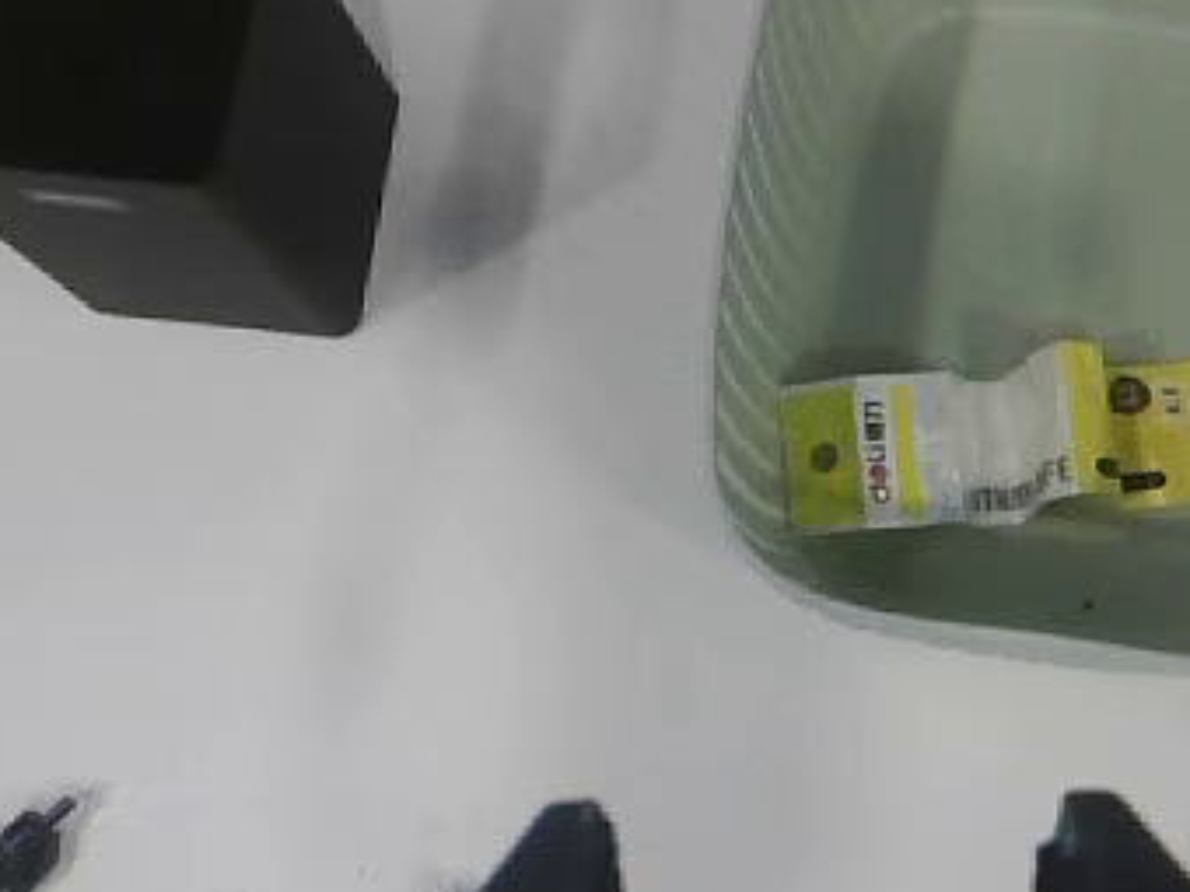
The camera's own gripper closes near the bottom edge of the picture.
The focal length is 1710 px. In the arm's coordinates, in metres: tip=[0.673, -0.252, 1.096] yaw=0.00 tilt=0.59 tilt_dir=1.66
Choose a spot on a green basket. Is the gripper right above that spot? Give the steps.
Green basket: at (1114, 71)
Spot straight below the gripper: (870, 782)
Error right in the picture: about 0.070 m
Error up in the picture: about 0.190 m
Picture right, in the arm's axes = (cos(yaw), sin(yaw)) = (cos(0.00), sin(0.00)) = (1.000, 0.000)
Picture up, in the arm's axes = (-sin(yaw), cos(yaw)) = (0.000, 1.000)
Move = error right * picture right + error up * picture up = 0.070 * (1.000, 0.000) + 0.190 * (0.000, 1.000) = (0.070, 0.190) m
Goal = tip + move = (0.673, -0.252) + (0.070, 0.190) = (0.743, -0.062) m
Distance to move = sqrt(0.070^2 + 0.190^2) = 0.202 m
Lined up (within 0.02 m)? 0.202 >= 0.02, so no
